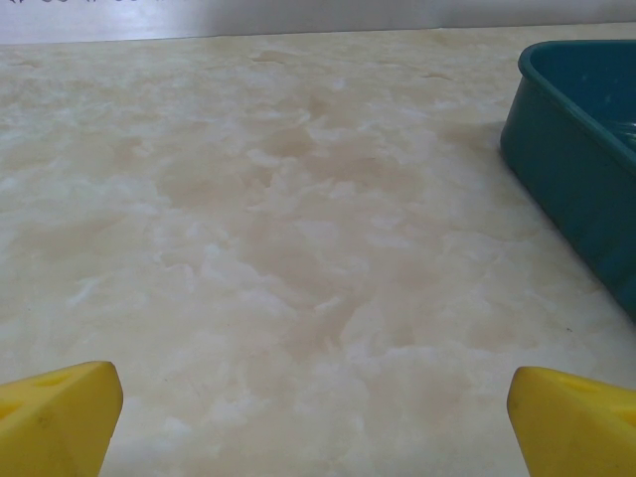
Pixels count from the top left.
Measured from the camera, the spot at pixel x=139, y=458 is 140 millimetres away.
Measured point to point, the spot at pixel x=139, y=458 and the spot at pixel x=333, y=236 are 136 millimetres apart.
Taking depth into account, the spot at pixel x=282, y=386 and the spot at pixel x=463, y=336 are 86 millimetres apart.
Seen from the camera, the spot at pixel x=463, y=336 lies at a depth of 180 millimetres.
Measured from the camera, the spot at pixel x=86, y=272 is 194 millimetres away.
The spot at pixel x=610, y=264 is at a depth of 192 millimetres.
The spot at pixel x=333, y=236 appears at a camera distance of 219 millimetres.
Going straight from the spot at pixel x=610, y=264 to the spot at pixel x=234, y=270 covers 188 millimetres.
